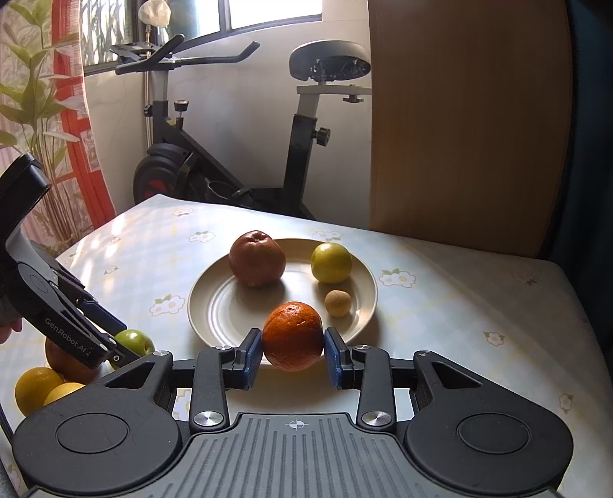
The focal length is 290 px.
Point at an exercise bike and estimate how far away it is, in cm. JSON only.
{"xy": [177, 168], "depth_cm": 94.9}
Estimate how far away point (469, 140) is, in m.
0.318
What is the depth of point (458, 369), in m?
0.075
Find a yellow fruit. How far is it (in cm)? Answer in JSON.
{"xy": [330, 260], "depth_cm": 30.5}
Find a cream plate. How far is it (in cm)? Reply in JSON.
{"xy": [224, 308], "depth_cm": 30.4}
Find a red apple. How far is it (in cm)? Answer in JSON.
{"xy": [256, 258], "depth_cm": 30.2}
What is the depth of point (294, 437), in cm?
5.3
